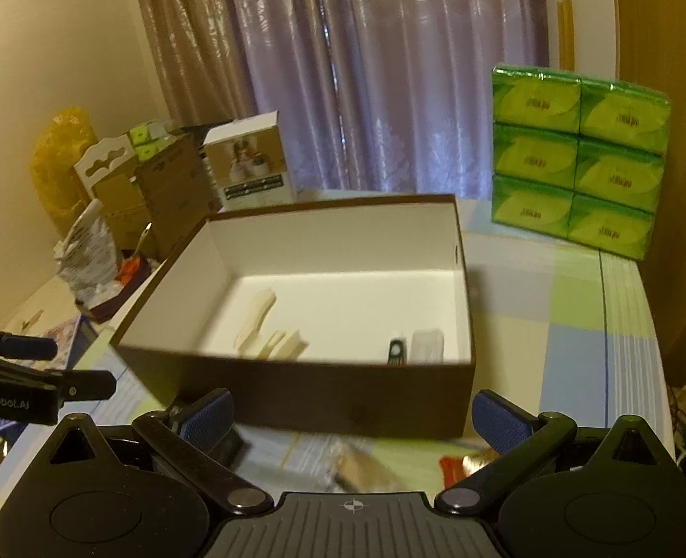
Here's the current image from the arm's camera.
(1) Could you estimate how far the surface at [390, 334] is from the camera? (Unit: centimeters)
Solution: 41.5 cm
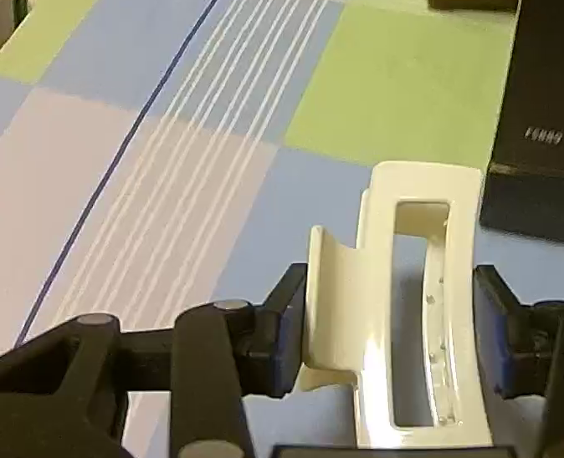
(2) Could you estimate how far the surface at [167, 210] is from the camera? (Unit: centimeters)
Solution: 26.5 cm
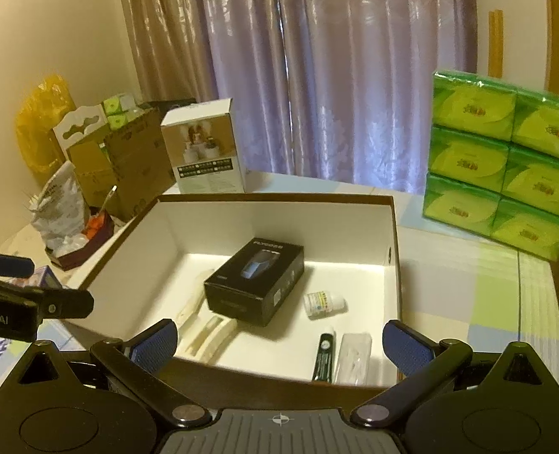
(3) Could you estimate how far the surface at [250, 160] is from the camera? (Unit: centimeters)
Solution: 174.0 cm
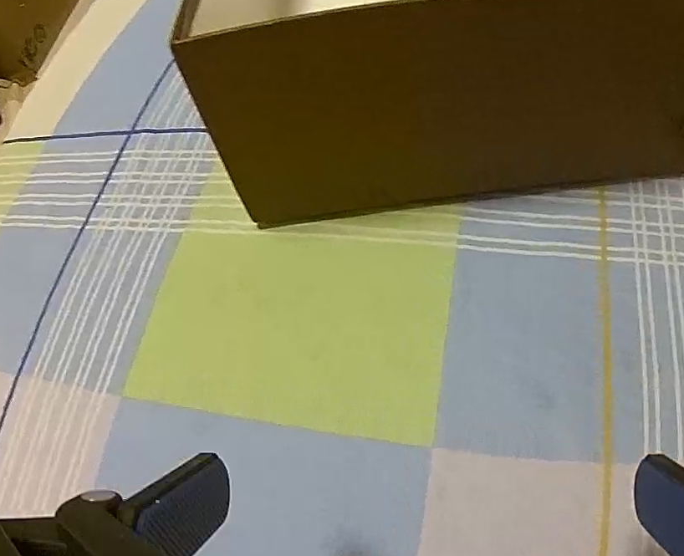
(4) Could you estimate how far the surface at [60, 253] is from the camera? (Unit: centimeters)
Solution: 34.3 cm
